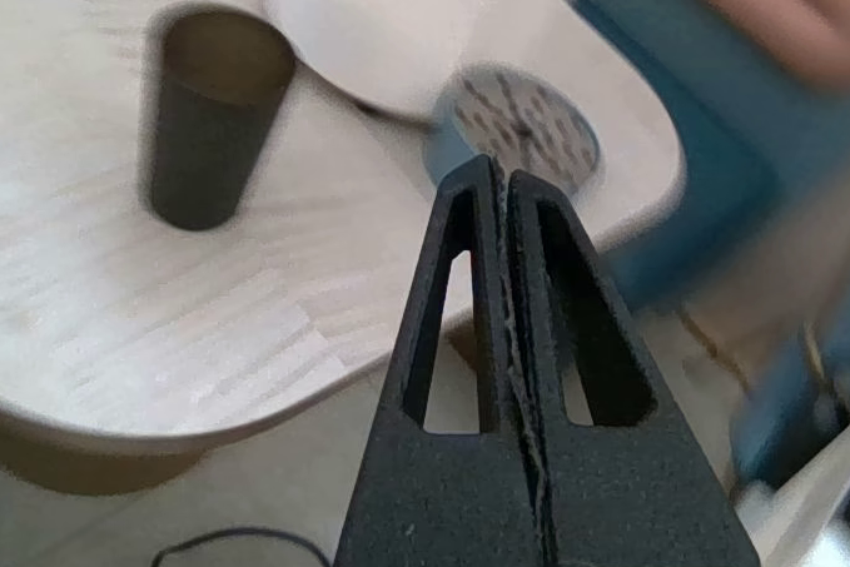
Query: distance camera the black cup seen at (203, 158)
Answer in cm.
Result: Its depth is about 43.9 cm.
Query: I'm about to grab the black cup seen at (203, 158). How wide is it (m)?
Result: I'd put it at 0.067 m.
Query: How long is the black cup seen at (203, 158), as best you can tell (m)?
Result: I'd guess 0.129 m.
